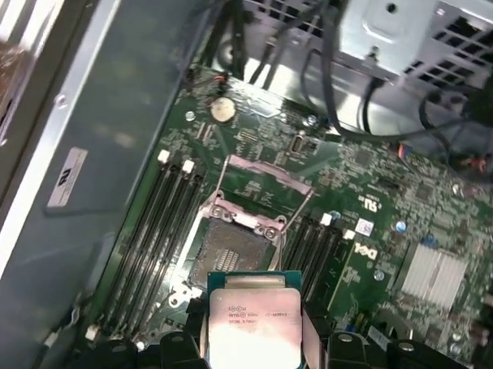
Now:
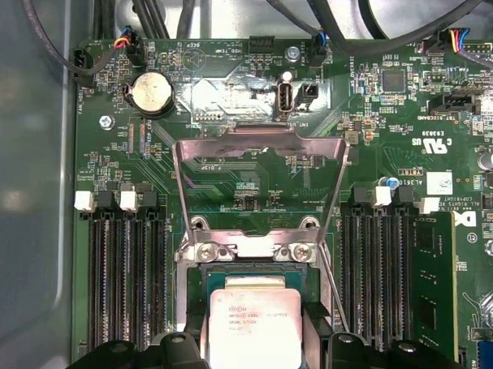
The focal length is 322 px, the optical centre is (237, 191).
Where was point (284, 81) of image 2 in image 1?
[299, 135]
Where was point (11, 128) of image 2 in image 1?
[149, 107]
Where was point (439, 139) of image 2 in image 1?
[374, 202]
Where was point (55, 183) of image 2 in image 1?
[149, 139]
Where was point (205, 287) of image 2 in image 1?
[208, 232]
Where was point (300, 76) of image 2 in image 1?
[310, 134]
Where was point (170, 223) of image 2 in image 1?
[203, 187]
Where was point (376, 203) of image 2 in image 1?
[321, 222]
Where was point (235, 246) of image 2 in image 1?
[234, 215]
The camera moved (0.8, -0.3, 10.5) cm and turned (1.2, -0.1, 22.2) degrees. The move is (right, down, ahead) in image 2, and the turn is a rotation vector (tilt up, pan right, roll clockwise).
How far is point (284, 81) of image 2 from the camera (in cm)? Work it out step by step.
Match in image 1: (299, 135)
Lens distortion: small
With the camera's turn undone = (299, 135) rotated by (-1.2, 0.1, -22.2) degrees = (275, 122)
Shift in y = 122 − 81 = 41 px
Pixels from centre = 122 − 191 = -69 px
Depth = (focal length × move down − pixels from centre × move ahead) / shift = (322 × (-0.3) − (-69) × 10.5) / 41 = (-96.6 − (-724.5)) / 41 = 627.9 / 41 = 15.3 cm
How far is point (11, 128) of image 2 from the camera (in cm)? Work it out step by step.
Match in image 1: (149, 107)
Lens distortion: small
With the camera's turn undone = (149, 107) rotated by (-1.2, 0.1, -22.2) degrees = (126, 153)
Shift in x = 126 − 11 = 115 px
Pixels from centre = 126 − 237 = -111 px
Depth = (focal length × move right − pixels from centre × move ahead) / shift = (322 × 0.8 − (-111) × 10.5) / 115 = (257.6 − (-1165.5)) / 115 = 1423.1 / 115 = 12.4 cm
